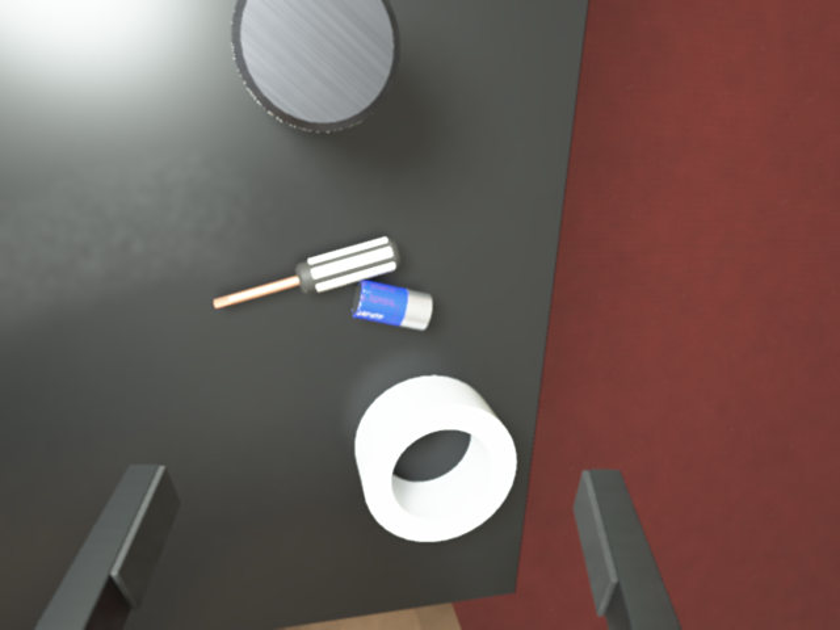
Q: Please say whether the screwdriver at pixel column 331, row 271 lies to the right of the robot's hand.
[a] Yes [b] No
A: b
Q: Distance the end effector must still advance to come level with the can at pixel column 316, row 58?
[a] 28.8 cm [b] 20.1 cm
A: b
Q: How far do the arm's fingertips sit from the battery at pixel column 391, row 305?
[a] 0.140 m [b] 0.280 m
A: b
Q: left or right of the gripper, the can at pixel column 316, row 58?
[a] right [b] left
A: b
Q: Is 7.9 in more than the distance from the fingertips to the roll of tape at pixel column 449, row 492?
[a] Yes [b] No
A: b
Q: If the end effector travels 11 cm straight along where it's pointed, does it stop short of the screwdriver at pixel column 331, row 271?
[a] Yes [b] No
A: a
